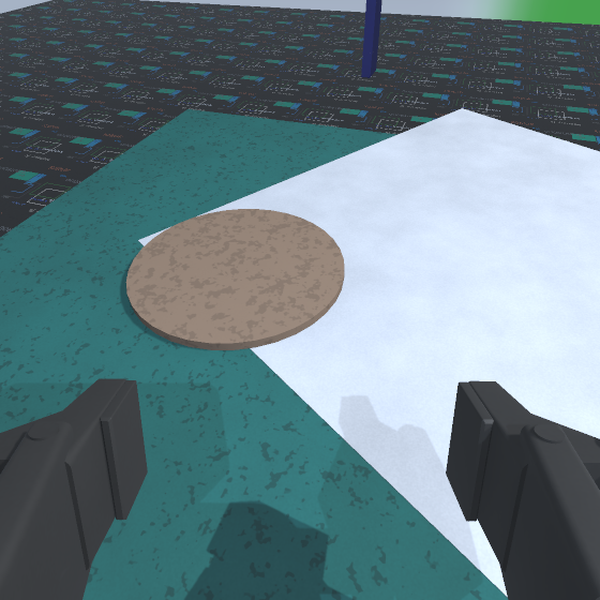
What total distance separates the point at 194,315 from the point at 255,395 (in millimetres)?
47

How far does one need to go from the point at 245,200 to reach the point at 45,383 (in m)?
0.147

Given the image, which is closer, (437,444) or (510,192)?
(437,444)

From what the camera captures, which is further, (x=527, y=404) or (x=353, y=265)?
(x=353, y=265)

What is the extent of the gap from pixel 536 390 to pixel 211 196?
199mm

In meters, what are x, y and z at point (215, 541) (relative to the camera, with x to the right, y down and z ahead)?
(-0.024, 0.068, 0.132)

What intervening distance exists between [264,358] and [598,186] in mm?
232

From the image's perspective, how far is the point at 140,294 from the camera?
0.206 metres

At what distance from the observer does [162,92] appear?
2587mm

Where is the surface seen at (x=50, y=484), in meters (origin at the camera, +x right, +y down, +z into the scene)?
(-0.036, 0.027, 0.068)

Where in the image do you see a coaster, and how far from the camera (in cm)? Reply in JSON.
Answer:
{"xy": [236, 279], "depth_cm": 21.3}

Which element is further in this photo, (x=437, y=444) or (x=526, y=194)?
(x=526, y=194)

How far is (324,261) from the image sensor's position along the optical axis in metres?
0.221

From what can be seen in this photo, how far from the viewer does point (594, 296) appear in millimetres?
206

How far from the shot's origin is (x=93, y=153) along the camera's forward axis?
2.010 metres

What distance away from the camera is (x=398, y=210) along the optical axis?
0.262 meters

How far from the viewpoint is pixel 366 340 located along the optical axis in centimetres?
18.9

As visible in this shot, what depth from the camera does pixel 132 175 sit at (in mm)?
300
